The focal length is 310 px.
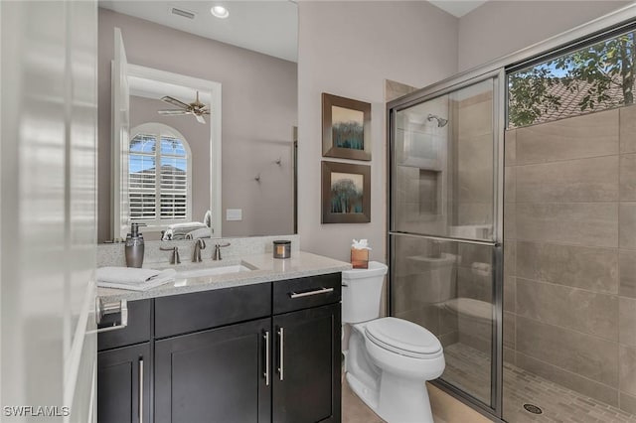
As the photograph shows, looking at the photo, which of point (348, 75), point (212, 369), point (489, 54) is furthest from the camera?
point (489, 54)

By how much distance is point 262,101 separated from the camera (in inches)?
74.9

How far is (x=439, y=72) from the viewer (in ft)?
9.08

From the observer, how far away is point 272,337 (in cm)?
132

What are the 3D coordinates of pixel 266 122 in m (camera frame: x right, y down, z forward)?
(-0.32, -0.56, 1.92)

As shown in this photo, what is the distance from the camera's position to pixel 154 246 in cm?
158

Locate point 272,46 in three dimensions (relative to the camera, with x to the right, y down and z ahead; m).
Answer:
(-0.28, -1.04, 1.93)

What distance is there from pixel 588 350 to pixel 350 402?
5.16ft

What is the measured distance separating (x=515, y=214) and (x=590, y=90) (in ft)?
2.99

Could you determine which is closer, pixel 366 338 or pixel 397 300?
pixel 366 338

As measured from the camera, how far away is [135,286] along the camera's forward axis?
1.08 meters

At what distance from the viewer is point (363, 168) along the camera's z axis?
7.49ft

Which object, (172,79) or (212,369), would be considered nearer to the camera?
(212,369)

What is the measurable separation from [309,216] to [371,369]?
41.6 inches

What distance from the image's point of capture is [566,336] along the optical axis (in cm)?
208

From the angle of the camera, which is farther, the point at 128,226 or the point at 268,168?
the point at 268,168

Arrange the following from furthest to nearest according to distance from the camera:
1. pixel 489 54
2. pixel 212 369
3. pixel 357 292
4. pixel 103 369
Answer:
pixel 489 54 → pixel 357 292 → pixel 212 369 → pixel 103 369

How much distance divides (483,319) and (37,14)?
2.17 meters

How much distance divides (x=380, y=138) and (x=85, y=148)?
2.17 m

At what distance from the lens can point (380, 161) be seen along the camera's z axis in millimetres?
2391

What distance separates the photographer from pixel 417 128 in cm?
226

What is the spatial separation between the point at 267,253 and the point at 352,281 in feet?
1.78

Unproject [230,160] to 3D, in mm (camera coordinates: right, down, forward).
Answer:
(-515, -299, 1798)
